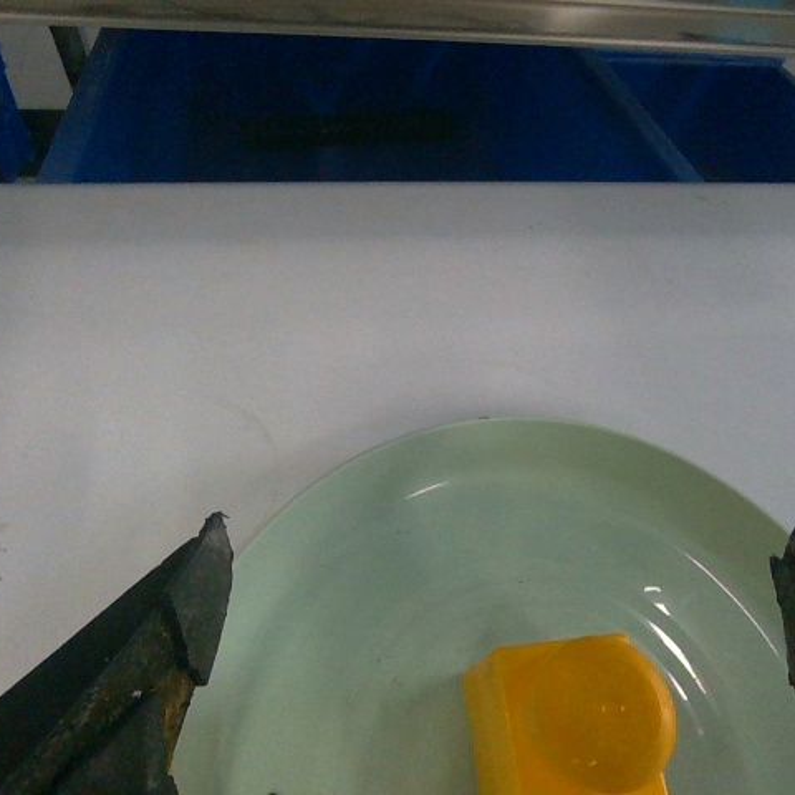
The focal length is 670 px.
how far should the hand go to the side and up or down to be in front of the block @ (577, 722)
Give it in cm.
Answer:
right: 1.5 centimetres; down: 3.2 centimetres
